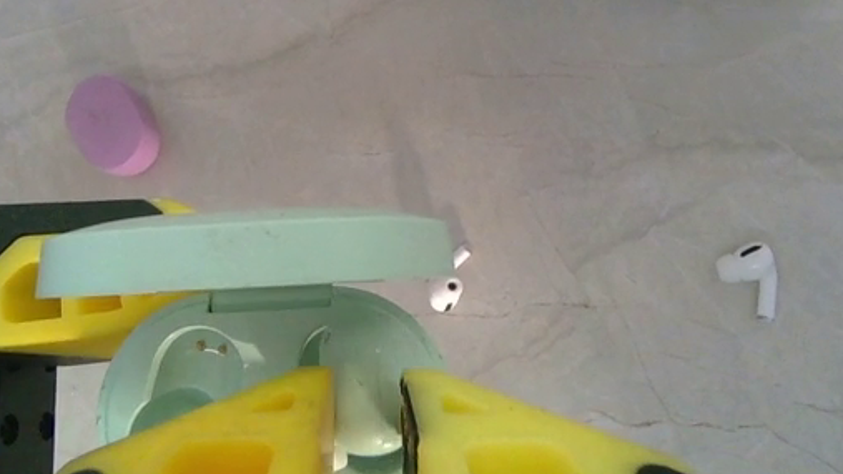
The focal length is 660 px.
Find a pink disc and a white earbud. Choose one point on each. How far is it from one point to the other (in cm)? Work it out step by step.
Pink disc: at (110, 120), depth ≈ 35.4 cm
White earbud: at (750, 261), depth ≈ 27.3 cm
Difference in the image plane ≈ 30.7 cm
Depth difference = 35.4 - 27.3 = 8.1 cm
Straight-line distance = sqrt(difference in the image plane^2 + depth difference^2) = sqrt(30.7^2 + 8.1^2) = 31.8 cm
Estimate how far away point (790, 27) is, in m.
0.304
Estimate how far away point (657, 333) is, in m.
0.286
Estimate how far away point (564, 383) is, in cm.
29.1
